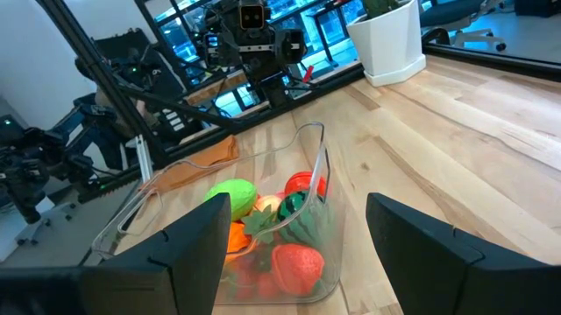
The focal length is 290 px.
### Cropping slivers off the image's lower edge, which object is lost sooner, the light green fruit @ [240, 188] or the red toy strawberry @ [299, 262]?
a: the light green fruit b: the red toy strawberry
b

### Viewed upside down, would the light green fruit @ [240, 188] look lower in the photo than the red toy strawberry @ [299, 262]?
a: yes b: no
a

